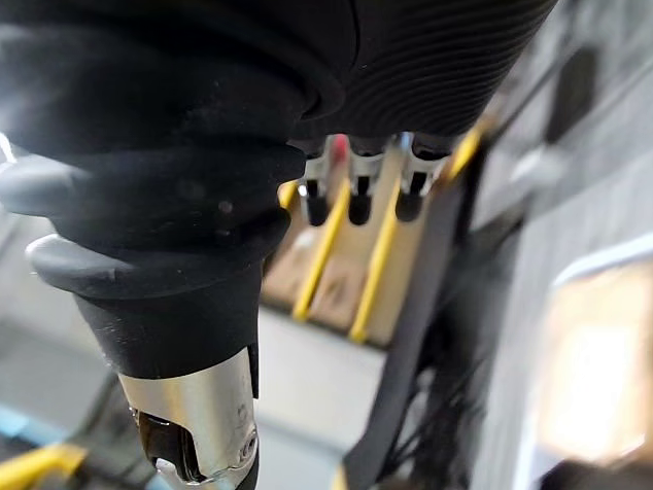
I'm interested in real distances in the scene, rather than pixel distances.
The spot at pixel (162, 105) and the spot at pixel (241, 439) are 8.9 centimetres apart.
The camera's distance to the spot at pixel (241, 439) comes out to 8.9 centimetres.
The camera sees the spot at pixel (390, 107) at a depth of 7.9 centimetres.
